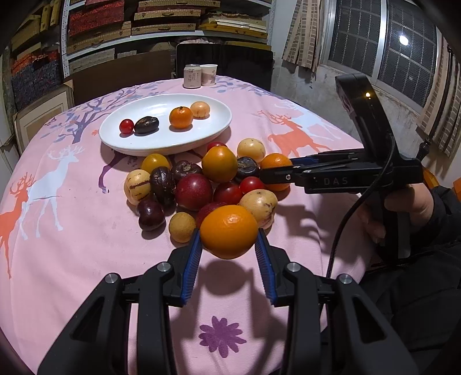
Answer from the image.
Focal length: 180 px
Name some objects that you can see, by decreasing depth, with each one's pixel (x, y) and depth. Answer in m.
- white paper cup: [209, 71]; 0.550 m
- white oval plate: [167, 140]; 0.278 m
- red cherry tomato: [126, 126]; 0.270 m
- yellow round fruit: [253, 148]; 0.246 m
- yellow round fruit: [152, 161]; 0.199 m
- red cherry tomato: [229, 193]; 0.183 m
- yellow round fruit: [137, 186]; 0.166 m
- yellow potato: [262, 204]; 0.162 m
- yellow round fruit: [182, 225]; 0.153 m

